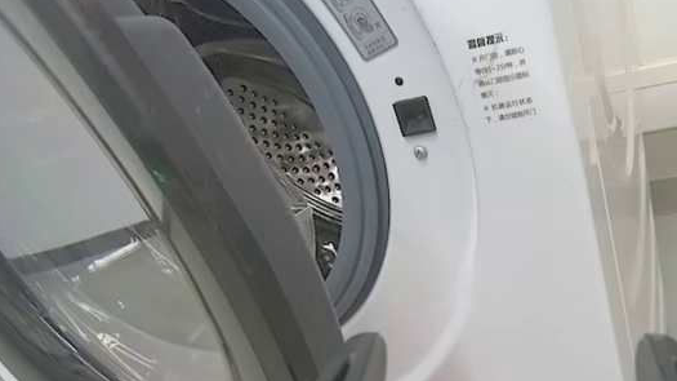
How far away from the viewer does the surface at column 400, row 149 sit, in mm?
381
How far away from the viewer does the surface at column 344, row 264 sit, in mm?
432
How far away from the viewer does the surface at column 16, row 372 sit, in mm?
560
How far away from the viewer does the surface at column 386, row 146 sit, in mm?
385
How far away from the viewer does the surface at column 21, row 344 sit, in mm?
547
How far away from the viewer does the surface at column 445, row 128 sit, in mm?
360
